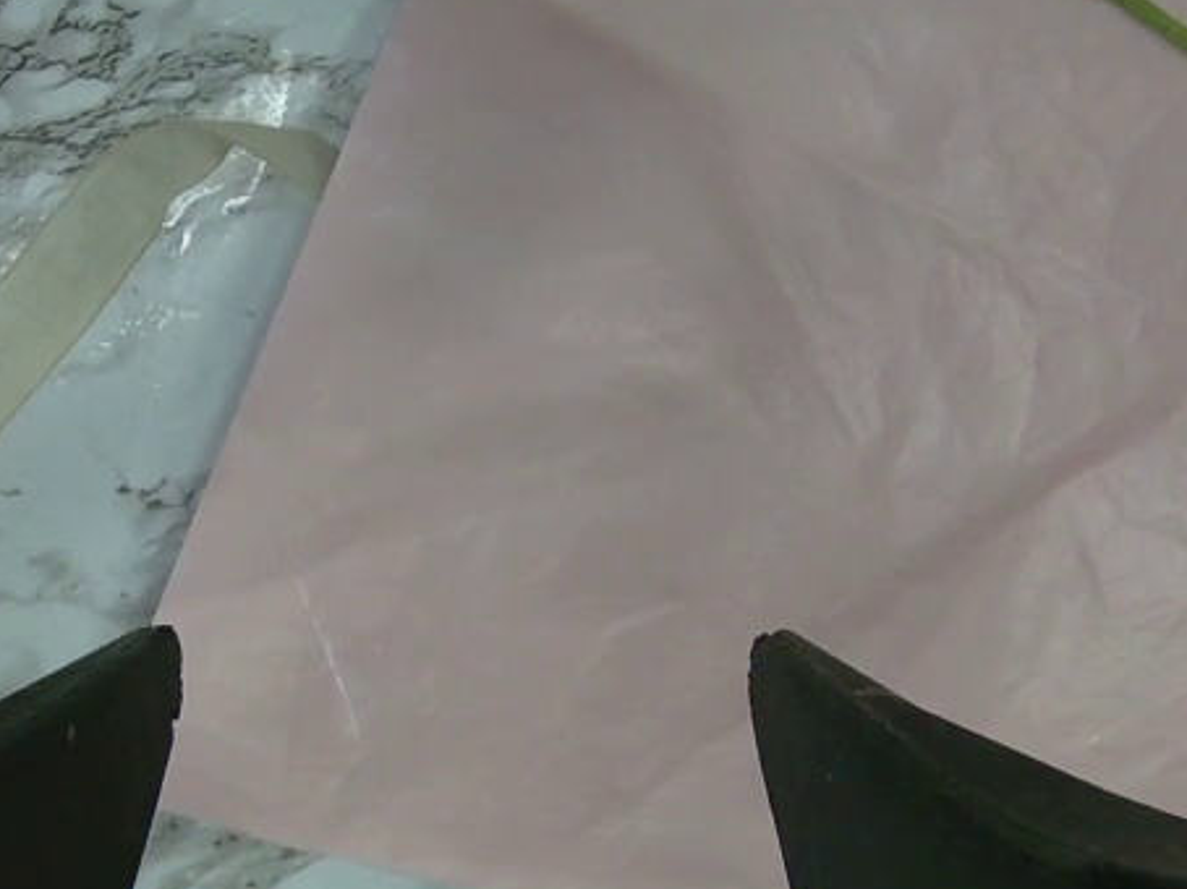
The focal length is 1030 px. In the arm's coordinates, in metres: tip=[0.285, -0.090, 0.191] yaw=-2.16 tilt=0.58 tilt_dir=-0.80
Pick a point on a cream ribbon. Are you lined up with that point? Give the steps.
Cream ribbon: pixel (82, 254)
Where the gripper would land: (407, 413)
Gap right in the image: about -0.089 m
Gap up in the image: about 0.049 m
Image right, in the arm's axes = (cos(yaw), sin(yaw)) = (cos(-2.16), sin(-2.16)) = (-0.556, -0.831)
Image up, in the arm's axes = (-sin(yaw), cos(yaw)) = (0.831, -0.556)
Move = gap right * image right + gap up * image up = -0.089 * (-0.556, -0.831) + 0.049 * (0.831, -0.556) = (0.090, 0.047) m
Goal = tip + move = (0.285, -0.090) + (0.090, 0.047) = (0.375, -0.043) m
Length of the move = sqrt(0.090^2 + 0.047^2) = 0.102 m
Lined up (within 0.02 m)? 0.102 >= 0.02, so no
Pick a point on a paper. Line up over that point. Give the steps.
Paper: pixel (785, 262)
Where the gripper would land: (407, 413)
Gap right in the image: about 0.118 m
Gap up in the image: about 0.044 m
Image right, in the arm's axes = (cos(yaw), sin(yaw)) = (cos(-2.16), sin(-2.16)) = (-0.556, -0.831)
Image up, in the arm's axes = (-sin(yaw), cos(yaw)) = (0.831, -0.556)
Move = gap right * image right + gap up * image up = 0.118 * (-0.556, -0.831) + 0.044 * (0.831, -0.556) = (-0.029, -0.123) m
Goal = tip + move = (0.285, -0.090) + (-0.029, -0.123) = (0.256, -0.213) m
Length of the move = sqrt((-0.029)^2 + (-0.123)^2) = 0.126 m
Lined up to begin with (within 0.02 m)? 0.126 >= 0.02, so no
